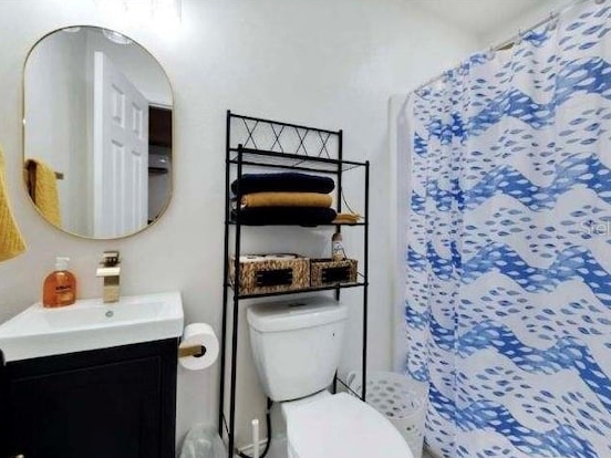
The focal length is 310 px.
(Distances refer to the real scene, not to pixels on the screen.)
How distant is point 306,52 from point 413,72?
713mm

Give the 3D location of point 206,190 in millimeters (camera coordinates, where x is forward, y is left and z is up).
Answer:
(1322, 419, 163)

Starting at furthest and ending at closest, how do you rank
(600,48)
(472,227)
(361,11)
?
(361,11)
(472,227)
(600,48)

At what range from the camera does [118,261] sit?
3.82 ft

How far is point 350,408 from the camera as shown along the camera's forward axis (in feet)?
3.83

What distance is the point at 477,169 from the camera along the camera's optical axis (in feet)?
4.29

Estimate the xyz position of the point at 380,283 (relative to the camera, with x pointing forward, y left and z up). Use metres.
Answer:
(1.74, -0.43, -0.31)

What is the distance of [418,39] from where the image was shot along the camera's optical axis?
1.82 meters

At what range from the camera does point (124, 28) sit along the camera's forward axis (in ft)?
3.86

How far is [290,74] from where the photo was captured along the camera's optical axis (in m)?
1.48

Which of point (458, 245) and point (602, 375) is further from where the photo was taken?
point (458, 245)

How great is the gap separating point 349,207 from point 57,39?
1327mm

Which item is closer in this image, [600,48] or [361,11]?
[600,48]

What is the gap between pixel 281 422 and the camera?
1480 mm

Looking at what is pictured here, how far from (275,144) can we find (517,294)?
1.22 metres

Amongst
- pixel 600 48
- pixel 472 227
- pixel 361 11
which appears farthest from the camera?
pixel 361 11

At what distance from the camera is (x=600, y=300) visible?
97 cm

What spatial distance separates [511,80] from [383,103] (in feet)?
2.18

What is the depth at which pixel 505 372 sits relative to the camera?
1.23 m

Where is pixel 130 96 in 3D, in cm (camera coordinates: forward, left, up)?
(121, 68, 51)

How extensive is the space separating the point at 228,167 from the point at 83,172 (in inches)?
20.3

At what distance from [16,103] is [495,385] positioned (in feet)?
6.78

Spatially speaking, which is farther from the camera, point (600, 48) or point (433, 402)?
point (433, 402)
